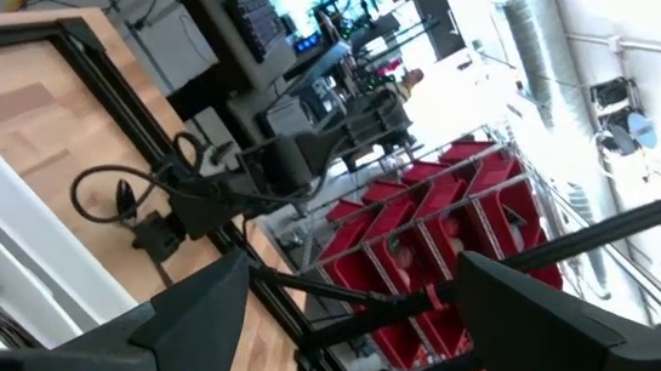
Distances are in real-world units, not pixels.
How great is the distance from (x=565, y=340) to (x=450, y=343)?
3114 mm

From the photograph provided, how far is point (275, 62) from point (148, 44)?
5.674 ft

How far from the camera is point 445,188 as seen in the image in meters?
2.800

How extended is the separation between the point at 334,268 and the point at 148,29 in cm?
191.2

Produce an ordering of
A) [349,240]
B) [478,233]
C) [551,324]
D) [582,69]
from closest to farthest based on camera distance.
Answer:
[551,324] → [478,233] → [349,240] → [582,69]

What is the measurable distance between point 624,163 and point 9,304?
479.9 centimetres

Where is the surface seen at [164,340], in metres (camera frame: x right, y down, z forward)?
(-0.026, 0.024, 0.059)

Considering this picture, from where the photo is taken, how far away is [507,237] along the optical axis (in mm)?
2404

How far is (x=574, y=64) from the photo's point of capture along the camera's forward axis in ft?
13.936

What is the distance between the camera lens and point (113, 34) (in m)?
0.688

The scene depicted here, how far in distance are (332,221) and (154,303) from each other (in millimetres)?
3208

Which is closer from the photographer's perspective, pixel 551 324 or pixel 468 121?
pixel 551 324

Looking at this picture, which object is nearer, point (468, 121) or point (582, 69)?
point (582, 69)

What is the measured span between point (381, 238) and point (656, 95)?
2824 mm

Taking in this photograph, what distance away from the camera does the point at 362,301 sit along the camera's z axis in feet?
2.651

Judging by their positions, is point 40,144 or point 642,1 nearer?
point 40,144

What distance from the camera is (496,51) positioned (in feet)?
15.104

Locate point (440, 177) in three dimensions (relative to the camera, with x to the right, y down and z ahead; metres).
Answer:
(0.846, -0.058, 3.058)

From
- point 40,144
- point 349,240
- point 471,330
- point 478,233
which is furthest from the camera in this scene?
point 349,240

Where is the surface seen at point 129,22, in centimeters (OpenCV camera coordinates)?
(-109.3, -88.4, 211.6)

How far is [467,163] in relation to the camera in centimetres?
288.1

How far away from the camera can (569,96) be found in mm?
4313

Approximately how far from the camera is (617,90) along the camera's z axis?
3.756m
